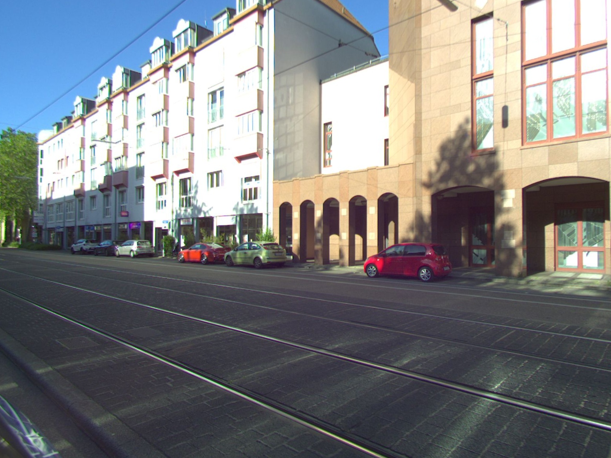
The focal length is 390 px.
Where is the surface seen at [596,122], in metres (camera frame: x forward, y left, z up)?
(12.83, -10.04, 3.57)

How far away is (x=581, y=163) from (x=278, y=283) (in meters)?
11.0

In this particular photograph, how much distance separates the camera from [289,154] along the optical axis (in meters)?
25.3

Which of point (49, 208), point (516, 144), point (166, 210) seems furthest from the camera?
point (49, 208)

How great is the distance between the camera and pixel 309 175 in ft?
72.0

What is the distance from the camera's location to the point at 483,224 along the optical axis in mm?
18447

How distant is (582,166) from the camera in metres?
12.8

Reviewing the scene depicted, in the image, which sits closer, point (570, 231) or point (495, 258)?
point (570, 231)

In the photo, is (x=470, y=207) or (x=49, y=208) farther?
(x=49, y=208)

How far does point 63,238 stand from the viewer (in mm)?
65720

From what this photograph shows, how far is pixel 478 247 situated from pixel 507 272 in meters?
4.22

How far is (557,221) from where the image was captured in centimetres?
1614

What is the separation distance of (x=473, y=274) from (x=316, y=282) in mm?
6869

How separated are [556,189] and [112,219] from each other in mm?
40559

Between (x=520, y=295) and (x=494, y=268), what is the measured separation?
7.00m

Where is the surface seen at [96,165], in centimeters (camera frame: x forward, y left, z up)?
(4577, 2372, 706)

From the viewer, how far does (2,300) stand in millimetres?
7902

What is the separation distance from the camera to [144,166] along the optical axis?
3687 centimetres

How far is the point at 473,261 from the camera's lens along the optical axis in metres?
18.7

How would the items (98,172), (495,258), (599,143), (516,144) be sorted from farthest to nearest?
1. (98,172)
2. (495,258)
3. (516,144)
4. (599,143)

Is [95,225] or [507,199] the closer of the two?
[507,199]

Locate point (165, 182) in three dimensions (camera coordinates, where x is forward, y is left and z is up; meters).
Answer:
(33.76, 11.81, 3.84)

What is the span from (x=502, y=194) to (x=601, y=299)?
21.4 feet
